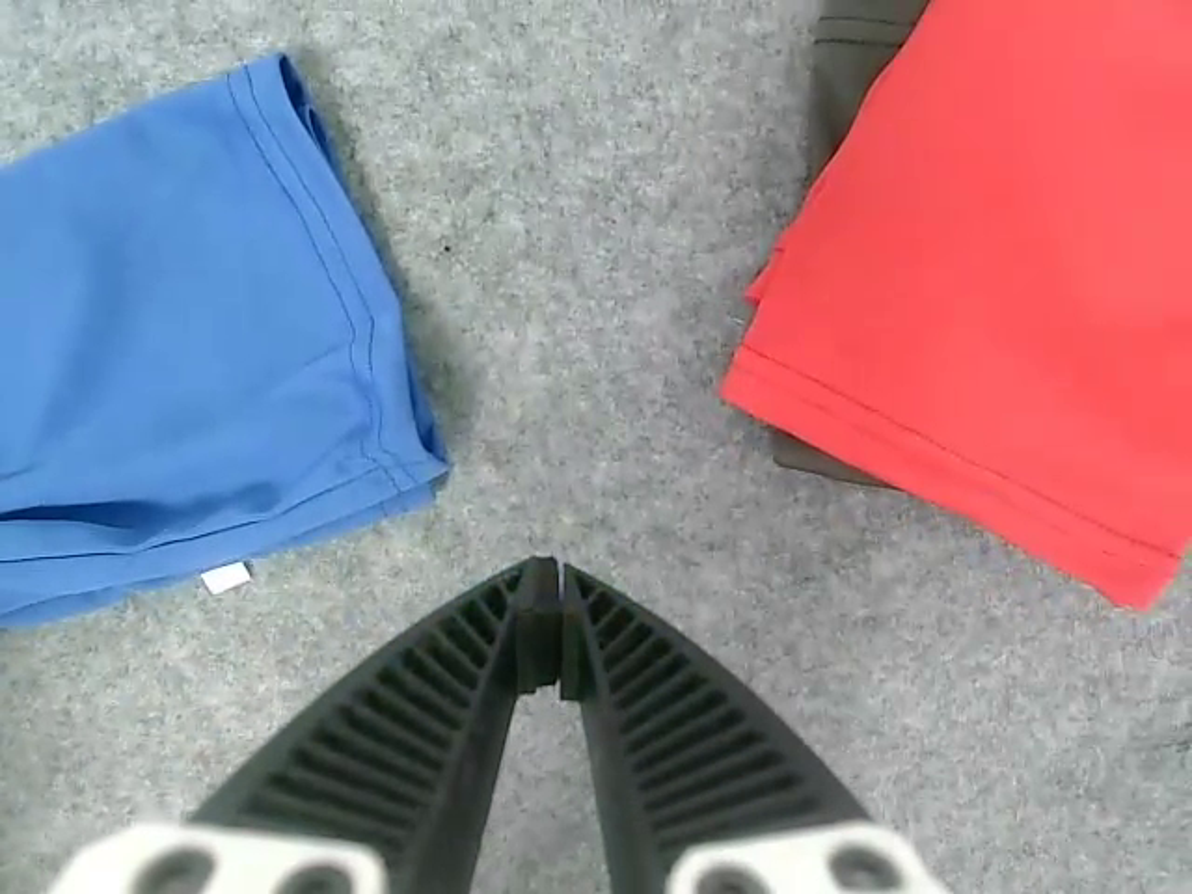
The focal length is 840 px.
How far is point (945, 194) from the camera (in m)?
0.252
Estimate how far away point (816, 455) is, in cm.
27.7
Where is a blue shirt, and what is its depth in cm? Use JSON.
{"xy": [170, 336], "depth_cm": 27.4}
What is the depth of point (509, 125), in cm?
28.1
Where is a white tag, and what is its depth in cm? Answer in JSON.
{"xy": [226, 580], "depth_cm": 28.2}
